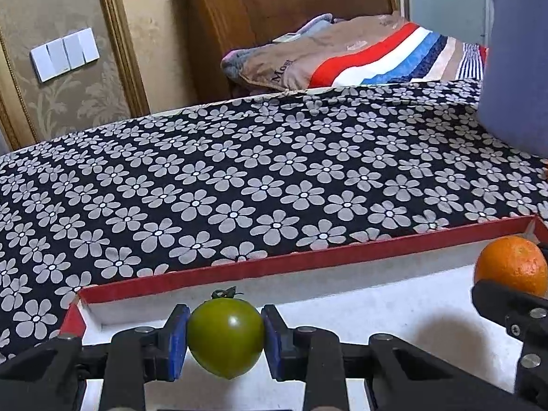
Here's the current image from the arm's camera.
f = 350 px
narrower than 0.07 m, the tomato? -> yes
Tell me the distance from the camera to the tomato. Give it in m. -> 0.13
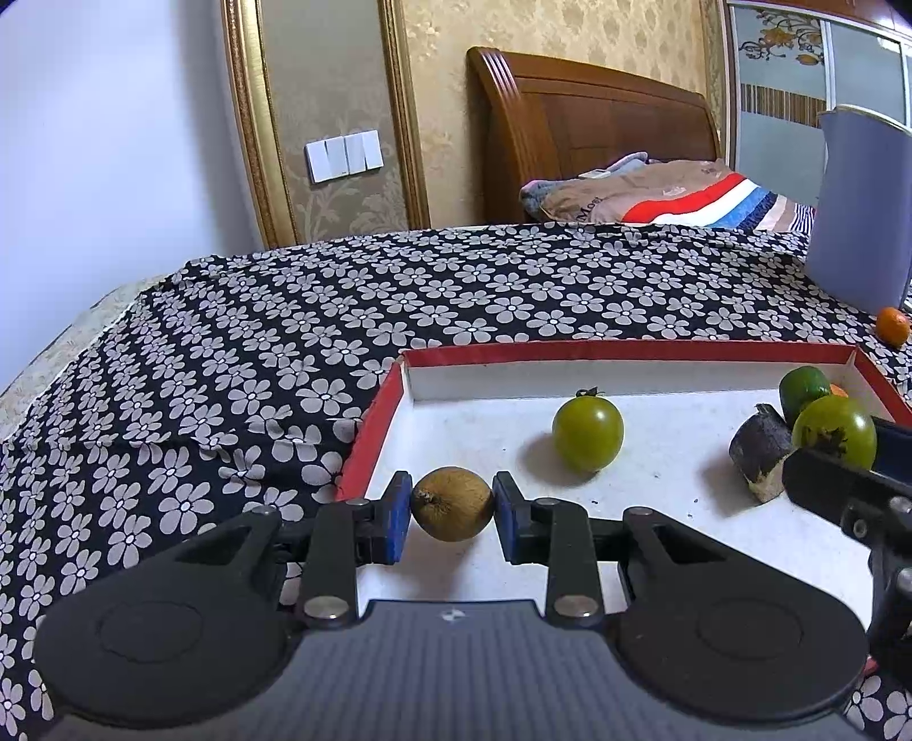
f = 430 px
narrower than 0.016 m, the brown kiwi? -> no
Tell me the distance from the camera to the brown kiwi. Give it in m. -> 0.14
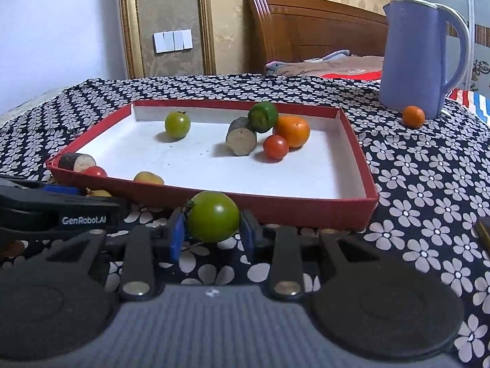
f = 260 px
narrower than 0.063 m, the orange fruit near (x=293, y=128)? -> yes
Tell me the distance from the camera to the small red tomato near (x=275, y=146). Give it in m. -> 0.27
